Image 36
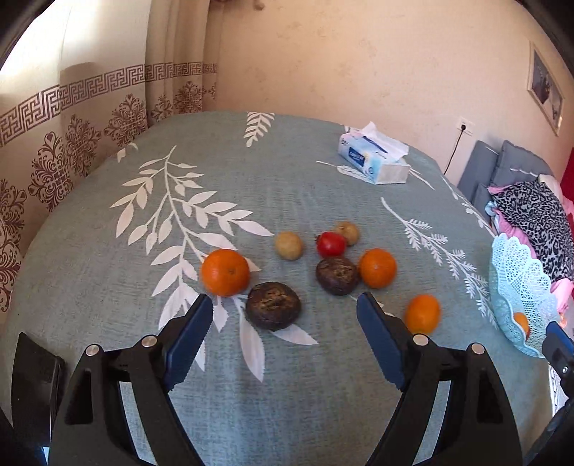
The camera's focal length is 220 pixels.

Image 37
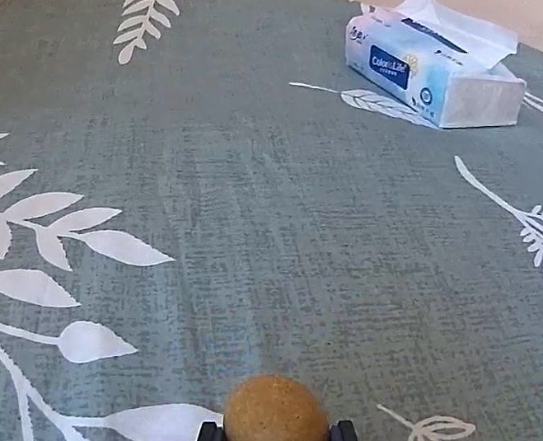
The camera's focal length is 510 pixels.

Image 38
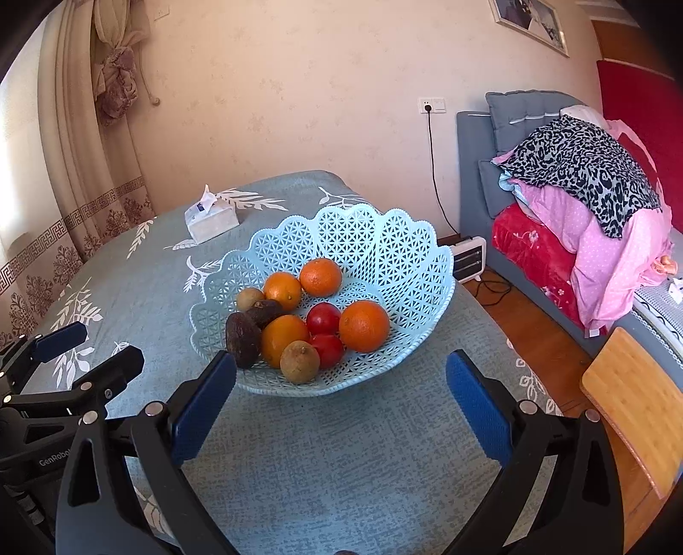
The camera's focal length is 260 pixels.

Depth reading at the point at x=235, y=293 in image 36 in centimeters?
16.8 centimeters
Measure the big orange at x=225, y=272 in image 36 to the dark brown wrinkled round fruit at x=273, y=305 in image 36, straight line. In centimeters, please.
4.3 centimeters
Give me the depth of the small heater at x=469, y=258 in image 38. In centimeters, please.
125.0 centimeters
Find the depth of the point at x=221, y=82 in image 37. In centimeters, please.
34.8 centimeters
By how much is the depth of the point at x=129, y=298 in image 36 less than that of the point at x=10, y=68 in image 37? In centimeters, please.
20.2 centimeters
